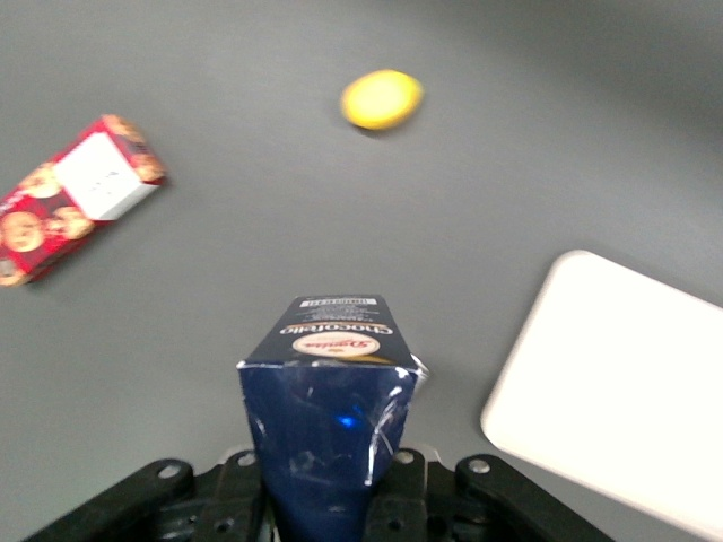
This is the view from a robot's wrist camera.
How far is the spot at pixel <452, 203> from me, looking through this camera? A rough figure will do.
506 millimeters

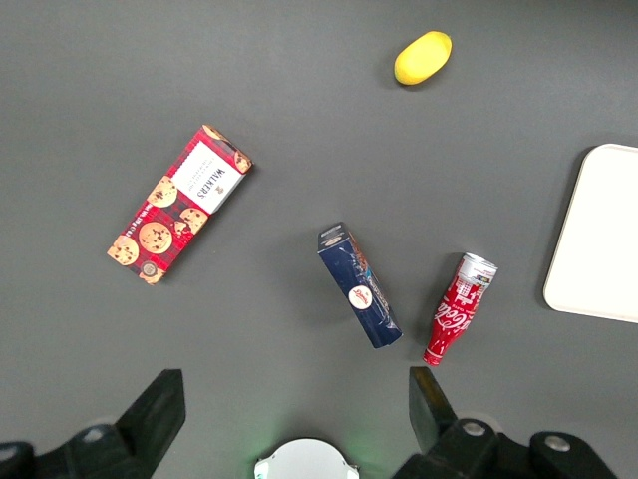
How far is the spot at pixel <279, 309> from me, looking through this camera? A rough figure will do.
597 millimeters

